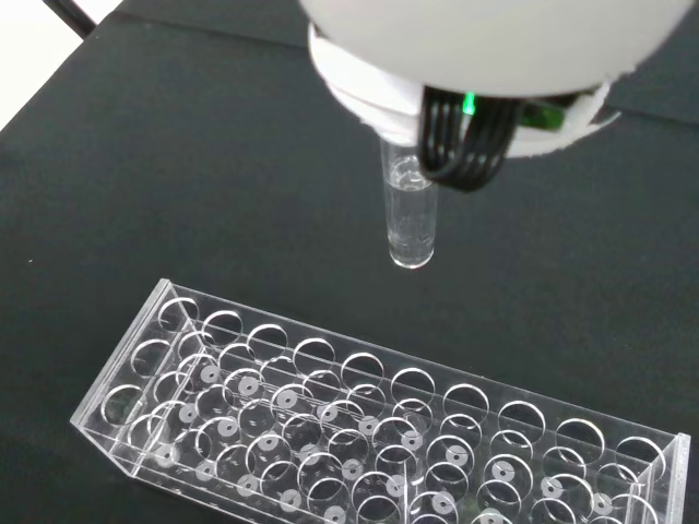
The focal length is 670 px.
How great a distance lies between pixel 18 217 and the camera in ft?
1.505

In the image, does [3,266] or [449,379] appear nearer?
[449,379]

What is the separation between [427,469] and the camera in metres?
0.340

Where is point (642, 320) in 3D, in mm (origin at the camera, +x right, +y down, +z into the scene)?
(167, 33, 388)

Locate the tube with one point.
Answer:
[409, 215]

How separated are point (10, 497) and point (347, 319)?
20.1 centimetres

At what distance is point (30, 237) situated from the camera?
1.469ft

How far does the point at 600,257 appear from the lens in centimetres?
41.5

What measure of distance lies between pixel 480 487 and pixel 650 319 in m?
0.145

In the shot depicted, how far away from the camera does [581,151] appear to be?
1.533 feet

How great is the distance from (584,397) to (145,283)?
0.881 ft

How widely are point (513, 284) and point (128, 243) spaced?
9.80 inches

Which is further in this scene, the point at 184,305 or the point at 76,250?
the point at 76,250

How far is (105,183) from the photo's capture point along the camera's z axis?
472mm

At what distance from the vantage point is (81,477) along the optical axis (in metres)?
0.351

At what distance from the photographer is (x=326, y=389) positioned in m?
0.370

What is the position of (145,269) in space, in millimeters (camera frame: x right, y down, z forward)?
(-132, 4, 428)

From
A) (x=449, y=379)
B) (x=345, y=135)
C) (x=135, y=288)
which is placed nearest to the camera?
(x=449, y=379)

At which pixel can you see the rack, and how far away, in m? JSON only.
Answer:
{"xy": [371, 428], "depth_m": 0.355}
